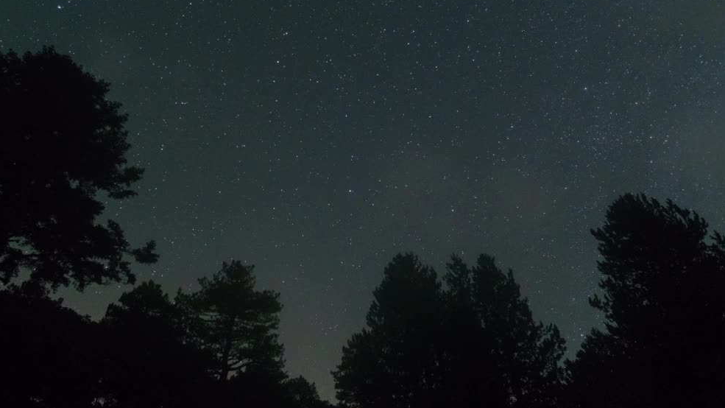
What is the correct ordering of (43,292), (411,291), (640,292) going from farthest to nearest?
(411,291), (640,292), (43,292)

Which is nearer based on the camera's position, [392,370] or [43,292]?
[43,292]

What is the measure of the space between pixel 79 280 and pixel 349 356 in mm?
12845

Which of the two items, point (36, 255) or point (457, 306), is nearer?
point (36, 255)

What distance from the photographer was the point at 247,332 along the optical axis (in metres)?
21.7

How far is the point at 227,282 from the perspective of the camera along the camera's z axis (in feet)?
73.5

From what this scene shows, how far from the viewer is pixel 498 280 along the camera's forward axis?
825 inches

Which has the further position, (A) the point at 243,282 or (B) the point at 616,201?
(A) the point at 243,282

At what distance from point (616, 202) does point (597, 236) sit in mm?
1482

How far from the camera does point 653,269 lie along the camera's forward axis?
1444cm

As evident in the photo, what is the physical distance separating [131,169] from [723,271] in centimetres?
2030

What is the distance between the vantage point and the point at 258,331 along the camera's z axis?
21.9 m

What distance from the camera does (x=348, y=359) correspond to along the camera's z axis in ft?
69.8

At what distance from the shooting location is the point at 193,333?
20.6 metres

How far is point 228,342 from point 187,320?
2.36 m

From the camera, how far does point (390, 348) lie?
19626 millimetres

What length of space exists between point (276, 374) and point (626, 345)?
15441 mm

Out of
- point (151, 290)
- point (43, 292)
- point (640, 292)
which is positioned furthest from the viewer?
point (151, 290)

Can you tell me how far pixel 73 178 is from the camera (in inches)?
547

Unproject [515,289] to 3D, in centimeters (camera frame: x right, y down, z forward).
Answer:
(740, 411, 2055)

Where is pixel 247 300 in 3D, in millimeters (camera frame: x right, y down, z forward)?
(-6149, 5149, 22189)

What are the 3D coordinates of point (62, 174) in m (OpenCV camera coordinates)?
(-9.68, -0.96, 13.12)

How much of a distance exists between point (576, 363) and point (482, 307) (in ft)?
16.2
